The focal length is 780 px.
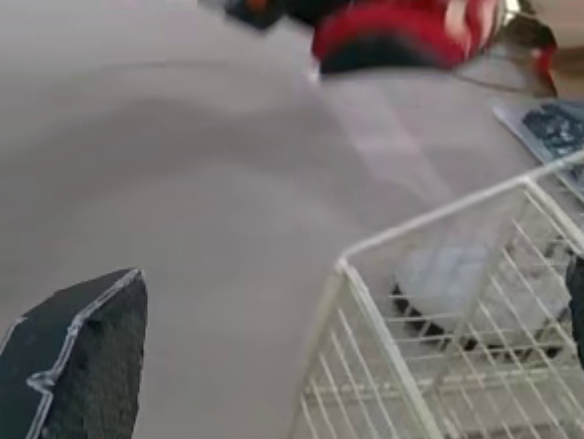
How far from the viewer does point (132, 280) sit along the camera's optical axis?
9.6 centimetres

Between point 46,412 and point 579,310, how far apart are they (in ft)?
0.224

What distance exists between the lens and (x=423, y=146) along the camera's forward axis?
1.846 ft

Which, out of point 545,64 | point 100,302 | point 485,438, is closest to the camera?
point 100,302

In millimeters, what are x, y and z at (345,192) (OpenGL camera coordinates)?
(33, 17, -489)

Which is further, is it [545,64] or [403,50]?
[545,64]

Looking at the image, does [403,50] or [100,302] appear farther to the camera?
[403,50]

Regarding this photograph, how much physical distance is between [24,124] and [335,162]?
196mm

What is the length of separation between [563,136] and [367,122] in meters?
0.157

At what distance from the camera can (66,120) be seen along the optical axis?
1.564 ft

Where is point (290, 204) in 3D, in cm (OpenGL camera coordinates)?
(-0.2, 0.9, -46.4)

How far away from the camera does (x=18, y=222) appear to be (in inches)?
15.62

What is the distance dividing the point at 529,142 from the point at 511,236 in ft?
1.122

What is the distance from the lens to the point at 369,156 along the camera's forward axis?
53.2 cm

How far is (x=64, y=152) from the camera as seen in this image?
0.450 meters

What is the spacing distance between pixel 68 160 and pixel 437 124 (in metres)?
0.287

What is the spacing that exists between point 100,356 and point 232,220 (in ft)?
1.170

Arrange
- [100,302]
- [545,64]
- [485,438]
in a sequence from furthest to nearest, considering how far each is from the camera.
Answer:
1. [545,64]
2. [485,438]
3. [100,302]

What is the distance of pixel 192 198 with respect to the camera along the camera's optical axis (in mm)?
445

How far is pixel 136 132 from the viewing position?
48.3 cm

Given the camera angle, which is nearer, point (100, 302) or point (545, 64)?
point (100, 302)

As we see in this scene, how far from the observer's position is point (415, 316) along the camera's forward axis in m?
0.403

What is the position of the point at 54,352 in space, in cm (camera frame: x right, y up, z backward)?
(-2.2, -1.2, -7.3)
